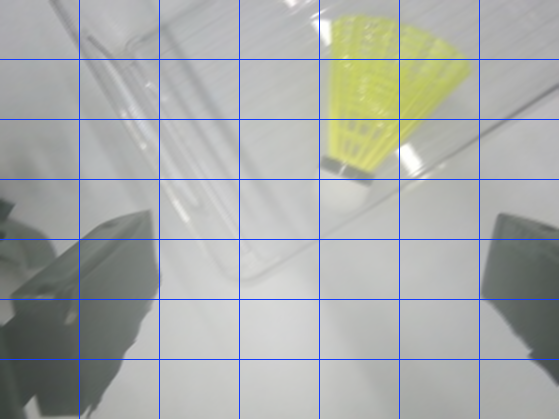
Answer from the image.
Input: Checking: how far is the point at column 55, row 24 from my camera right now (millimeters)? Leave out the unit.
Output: 223
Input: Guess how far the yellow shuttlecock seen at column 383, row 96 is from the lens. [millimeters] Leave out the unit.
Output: 168
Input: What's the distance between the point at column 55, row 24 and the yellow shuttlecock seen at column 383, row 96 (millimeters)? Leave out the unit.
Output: 197
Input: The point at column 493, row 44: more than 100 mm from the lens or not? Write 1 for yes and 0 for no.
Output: 1
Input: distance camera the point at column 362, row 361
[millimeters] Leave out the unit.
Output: 192
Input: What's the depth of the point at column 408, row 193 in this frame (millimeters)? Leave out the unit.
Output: 200
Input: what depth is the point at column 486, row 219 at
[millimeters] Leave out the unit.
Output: 196
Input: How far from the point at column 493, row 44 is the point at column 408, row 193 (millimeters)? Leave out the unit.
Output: 95
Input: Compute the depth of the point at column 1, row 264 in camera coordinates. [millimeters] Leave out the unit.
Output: 208
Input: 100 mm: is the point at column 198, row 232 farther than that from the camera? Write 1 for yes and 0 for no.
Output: 1
